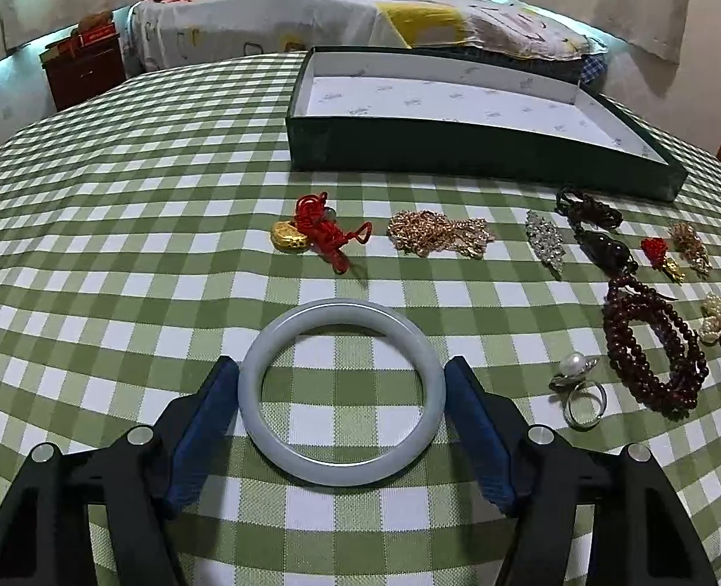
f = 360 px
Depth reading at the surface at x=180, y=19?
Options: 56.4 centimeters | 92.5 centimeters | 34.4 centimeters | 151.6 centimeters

92.5 centimeters

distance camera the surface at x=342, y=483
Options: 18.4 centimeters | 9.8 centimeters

9.8 centimeters

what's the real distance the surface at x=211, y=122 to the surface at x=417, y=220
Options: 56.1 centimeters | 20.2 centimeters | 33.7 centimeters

20.2 centimeters

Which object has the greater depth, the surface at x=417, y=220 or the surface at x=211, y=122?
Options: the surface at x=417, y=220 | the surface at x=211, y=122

the surface at x=211, y=122

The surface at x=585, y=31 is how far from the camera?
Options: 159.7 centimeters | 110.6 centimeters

110.6 centimeters

